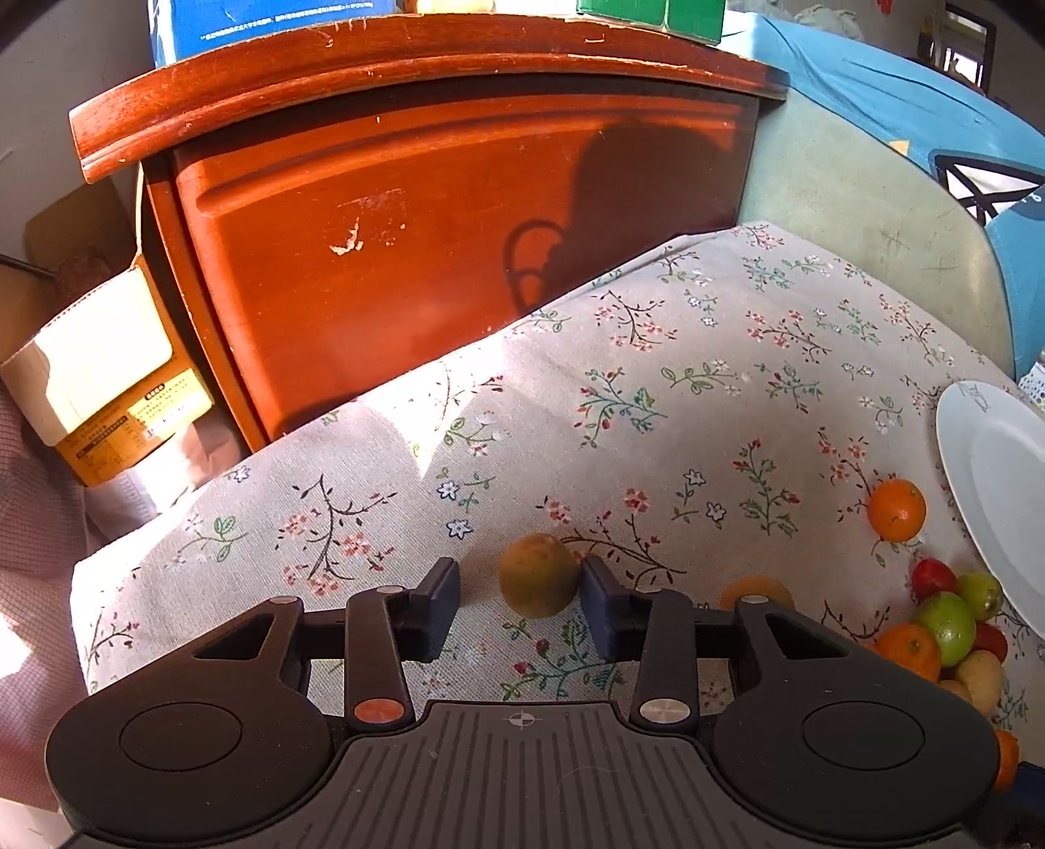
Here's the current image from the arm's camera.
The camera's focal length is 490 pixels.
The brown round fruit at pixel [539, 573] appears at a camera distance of 0.15 m.
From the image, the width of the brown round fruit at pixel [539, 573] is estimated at 0.03 m.
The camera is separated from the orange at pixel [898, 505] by 0.17 m.
